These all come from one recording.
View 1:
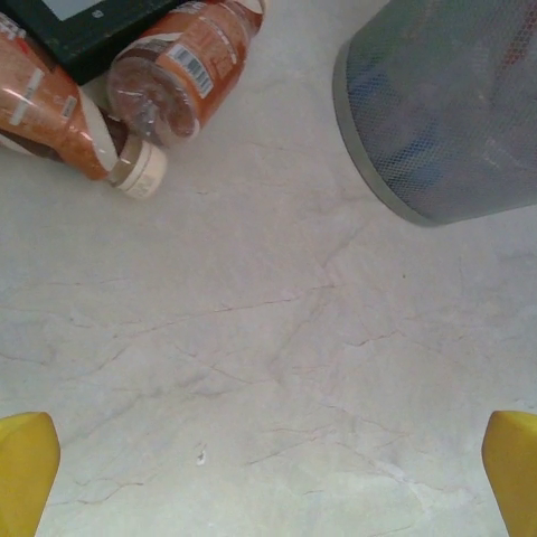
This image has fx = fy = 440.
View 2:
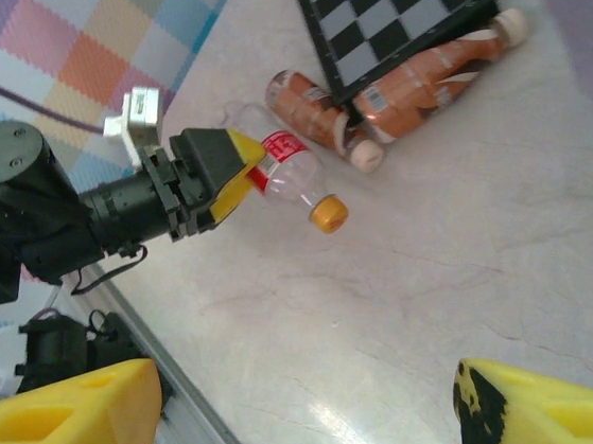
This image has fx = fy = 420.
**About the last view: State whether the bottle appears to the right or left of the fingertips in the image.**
right

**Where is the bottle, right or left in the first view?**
left

